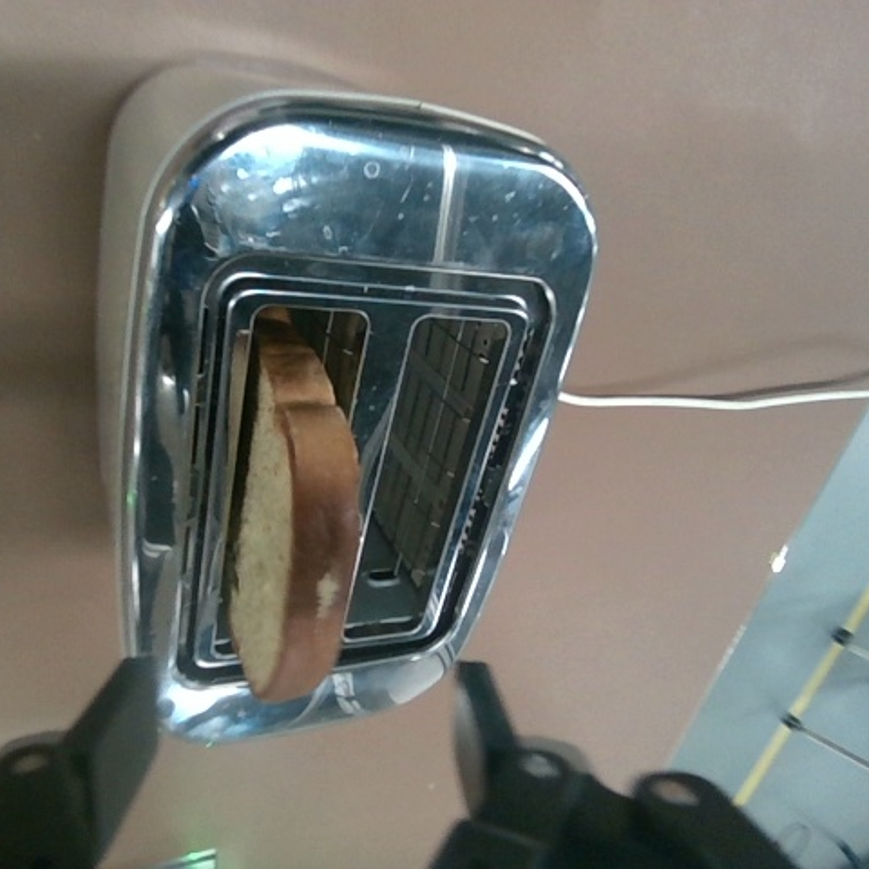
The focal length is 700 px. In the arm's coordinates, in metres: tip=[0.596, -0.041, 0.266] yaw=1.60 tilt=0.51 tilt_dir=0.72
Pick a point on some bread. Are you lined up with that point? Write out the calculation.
Bread: pixel (294, 544)
Going straight down, the gripper lands at: (272, 594)
Offset right in the picture ≈ 0.005 m
Offset up in the picture ≈ 0.023 m
Picture right, in the arm's axes = (cos(yaw), sin(yaw)) = (cos(1.60), sin(1.60)) = (-0.029, 1.000)
Picture up, in the arm's axes = (-sin(yaw), cos(yaw)) = (-1.000, -0.029)
Move = offset right · picture right + offset up · picture up = 0.005 · (-0.029, 1.000) + 0.023 · (-1.000, -0.029) = (-0.023, 0.004) m
New position = tip + move = (0.596, -0.041) + (-0.023, 0.004) = (0.573, -0.037) m
Distance to move = √((-0.023)² + 0.004²) = 0.023 m
Lined up (within 0.02 m)? 0.023 ≥ 0.02, so no
